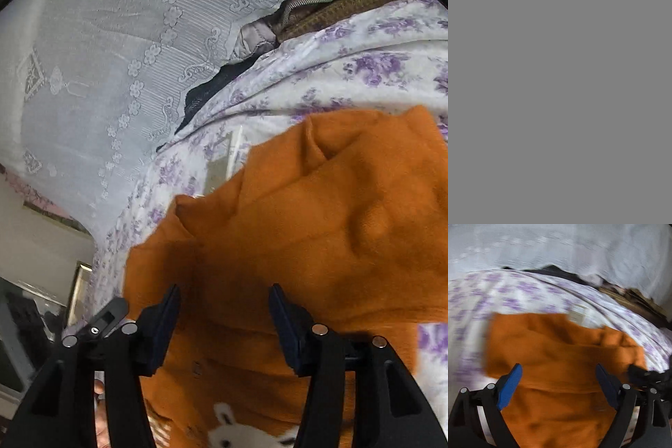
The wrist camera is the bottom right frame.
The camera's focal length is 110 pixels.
If I'm looking through this camera, how far away is the purple-flowered bedsheet at [473, 306]? Reply in plain English.
=> From the lens, the purple-flowered bedsheet at [473, 306] is about 7.8 inches away.
12 inches: is the small orange knit cardigan at [560, 355] farther than that from the camera? Return a boolean.
=> False
how far is the point at [512, 326] from the purple-flowered bedsheet at [473, 306] in real life
Reply in plain English.
=> Between the purple-flowered bedsheet at [473, 306] and the point at [512, 326], the distance is 5.6 inches.
The point at [610, 340] — depth? Reply in plain English.
=> Seen from the camera, the point at [610, 340] lies at a depth of 9.4 inches.
